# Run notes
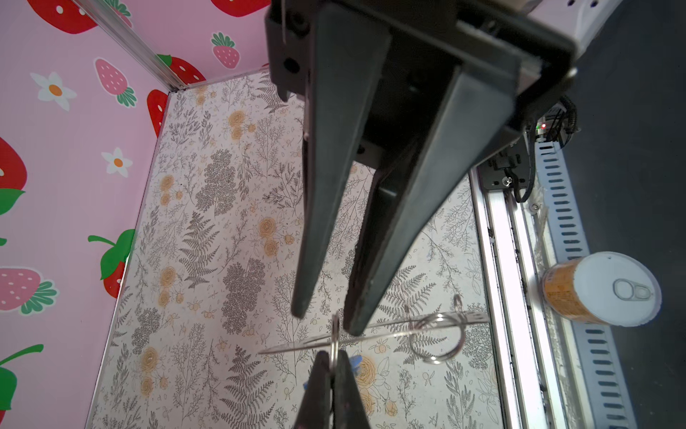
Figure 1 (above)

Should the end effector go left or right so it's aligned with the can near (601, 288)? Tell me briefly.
Pretty sure it's right.
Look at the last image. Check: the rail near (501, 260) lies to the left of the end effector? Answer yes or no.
no
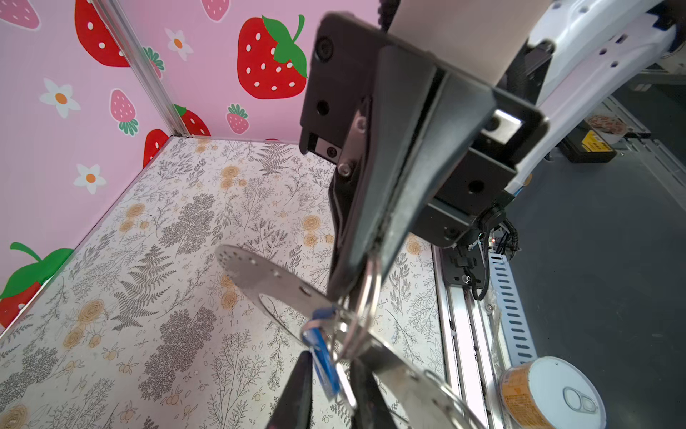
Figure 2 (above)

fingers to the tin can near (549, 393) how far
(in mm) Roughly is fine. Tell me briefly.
Around 335 mm to the tin can near (549, 393).
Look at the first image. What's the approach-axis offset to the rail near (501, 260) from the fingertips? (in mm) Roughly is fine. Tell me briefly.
Approx. 234 mm.
